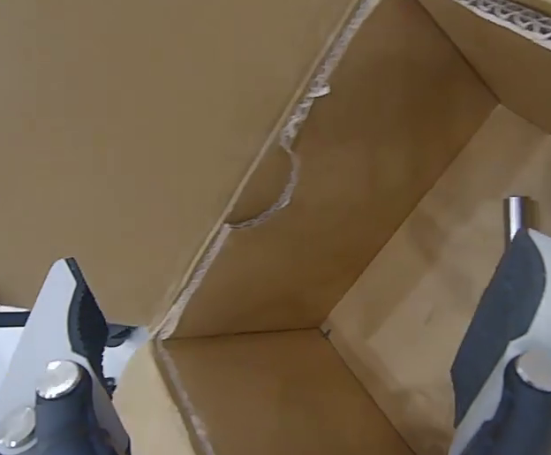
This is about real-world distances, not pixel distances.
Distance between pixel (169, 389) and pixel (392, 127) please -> 190 millimetres
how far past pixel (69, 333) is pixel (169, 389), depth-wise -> 142 millimetres
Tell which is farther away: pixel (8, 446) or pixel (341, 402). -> pixel (341, 402)
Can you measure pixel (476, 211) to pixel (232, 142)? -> 174 millimetres
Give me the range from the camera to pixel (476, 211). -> 277 millimetres
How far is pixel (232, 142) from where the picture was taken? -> 204 millimetres
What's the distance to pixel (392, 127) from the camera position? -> 241 millimetres
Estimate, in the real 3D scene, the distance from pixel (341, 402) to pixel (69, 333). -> 238 millimetres
